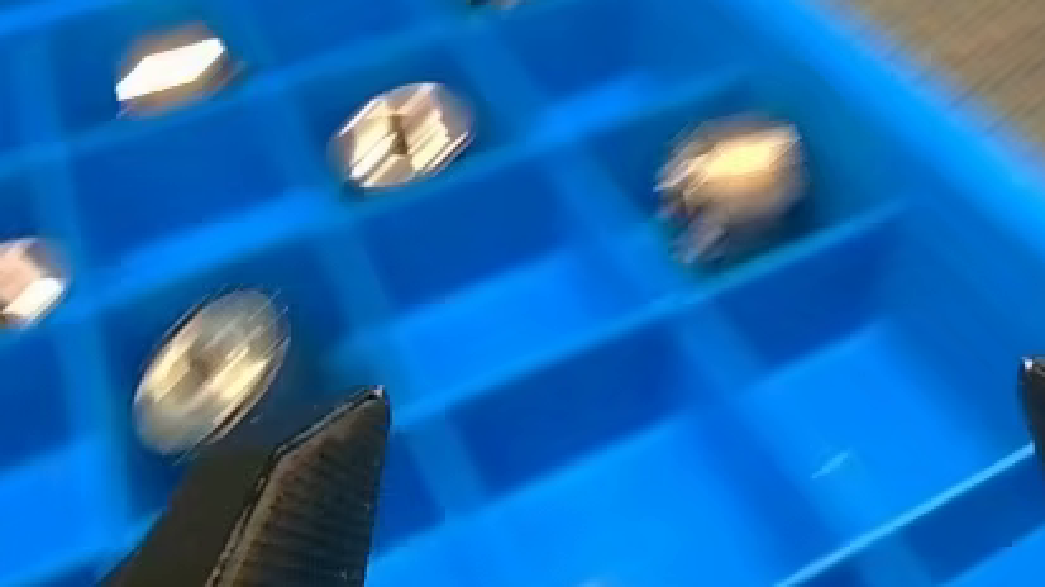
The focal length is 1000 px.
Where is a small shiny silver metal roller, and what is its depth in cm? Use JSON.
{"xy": [735, 175], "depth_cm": 22.2}
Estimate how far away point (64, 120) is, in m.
0.258
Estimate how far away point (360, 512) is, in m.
0.094
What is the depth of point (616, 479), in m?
0.211
